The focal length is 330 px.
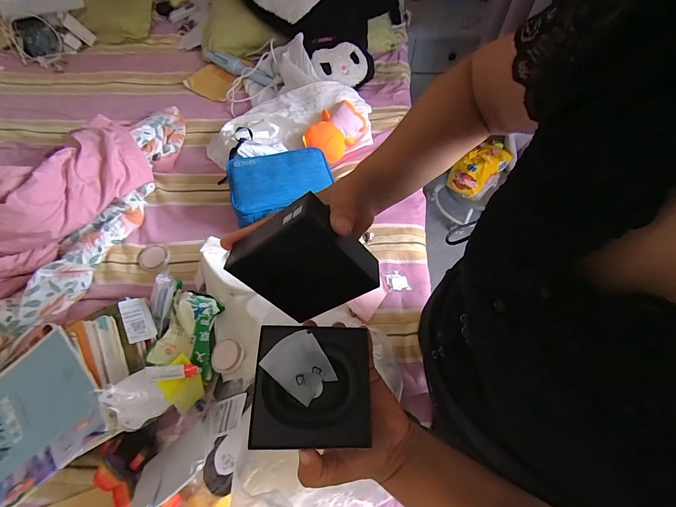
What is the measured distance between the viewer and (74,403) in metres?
0.561

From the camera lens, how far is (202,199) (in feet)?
3.099

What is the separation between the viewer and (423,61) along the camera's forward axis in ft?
4.666

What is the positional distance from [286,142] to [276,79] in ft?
0.959

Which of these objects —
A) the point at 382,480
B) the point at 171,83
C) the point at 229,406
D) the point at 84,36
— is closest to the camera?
the point at 382,480

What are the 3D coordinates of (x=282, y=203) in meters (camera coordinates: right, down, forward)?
(-0.137, -0.124, 0.815)

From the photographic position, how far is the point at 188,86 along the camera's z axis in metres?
1.190

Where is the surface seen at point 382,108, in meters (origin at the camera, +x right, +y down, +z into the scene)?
(0.147, -0.481, 1.088)

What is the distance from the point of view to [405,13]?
1.313 m

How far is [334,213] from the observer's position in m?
0.271

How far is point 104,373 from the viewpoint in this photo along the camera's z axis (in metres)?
0.593

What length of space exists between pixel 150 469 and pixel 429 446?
1.946 ft

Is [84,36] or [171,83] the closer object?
[171,83]

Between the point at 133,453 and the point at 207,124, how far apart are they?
953mm

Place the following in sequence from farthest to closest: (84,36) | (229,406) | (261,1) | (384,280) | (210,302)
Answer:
(84,36) > (261,1) > (384,280) > (210,302) > (229,406)

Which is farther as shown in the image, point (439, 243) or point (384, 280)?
point (439, 243)

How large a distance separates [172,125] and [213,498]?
41.13 inches

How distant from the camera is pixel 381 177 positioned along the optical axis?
1.085ft

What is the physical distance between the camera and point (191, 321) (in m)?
0.708

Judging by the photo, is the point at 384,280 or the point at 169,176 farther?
the point at 169,176

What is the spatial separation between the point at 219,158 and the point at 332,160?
338 millimetres

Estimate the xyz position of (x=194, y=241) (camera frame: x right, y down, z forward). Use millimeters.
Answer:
(-384, -32, 877)

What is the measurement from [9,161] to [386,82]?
1.290 m
